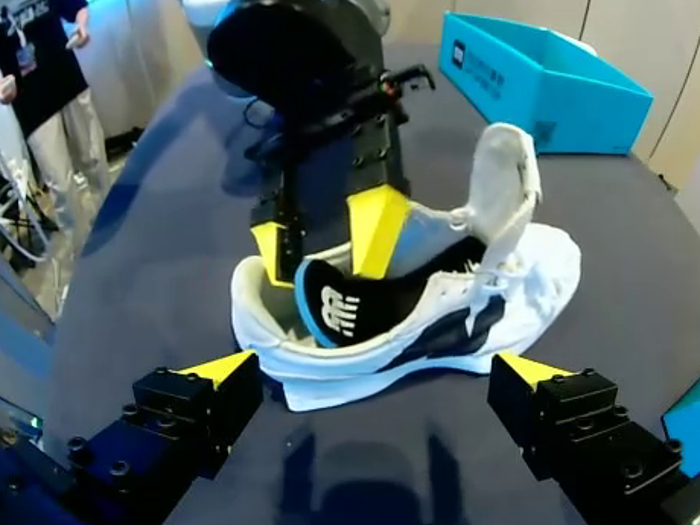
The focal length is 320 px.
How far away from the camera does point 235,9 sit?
0.365ft

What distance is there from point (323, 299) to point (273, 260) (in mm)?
34

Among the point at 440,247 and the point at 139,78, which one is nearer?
the point at 440,247

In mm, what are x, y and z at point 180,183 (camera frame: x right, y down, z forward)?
(-243, -107, 400)

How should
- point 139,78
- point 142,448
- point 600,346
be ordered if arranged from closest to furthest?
point 142,448, point 600,346, point 139,78

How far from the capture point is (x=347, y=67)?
0.152 metres

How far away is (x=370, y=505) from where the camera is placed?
0.183 m

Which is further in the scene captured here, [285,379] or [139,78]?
[139,78]

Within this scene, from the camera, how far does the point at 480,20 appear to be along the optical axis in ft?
1.705

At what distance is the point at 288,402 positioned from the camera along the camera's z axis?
0.754 ft

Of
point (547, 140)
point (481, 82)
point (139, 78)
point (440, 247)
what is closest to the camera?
point (440, 247)

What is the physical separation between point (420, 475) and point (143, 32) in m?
2.387

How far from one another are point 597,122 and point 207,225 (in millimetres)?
589

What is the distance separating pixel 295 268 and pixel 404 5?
1.765 meters

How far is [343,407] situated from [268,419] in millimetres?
60

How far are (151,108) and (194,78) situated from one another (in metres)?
1.632

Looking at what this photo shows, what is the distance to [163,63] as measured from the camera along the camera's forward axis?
1538mm

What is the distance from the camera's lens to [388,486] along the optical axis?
0.191 metres

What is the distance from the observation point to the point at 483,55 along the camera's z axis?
1.390ft

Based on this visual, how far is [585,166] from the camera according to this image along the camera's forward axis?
39.8cm

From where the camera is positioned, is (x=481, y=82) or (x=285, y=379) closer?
(x=285, y=379)

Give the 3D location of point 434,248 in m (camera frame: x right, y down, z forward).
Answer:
(0.056, -0.009, 0.207)

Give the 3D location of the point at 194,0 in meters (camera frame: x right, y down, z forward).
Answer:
(-0.160, -0.246, 0.204)
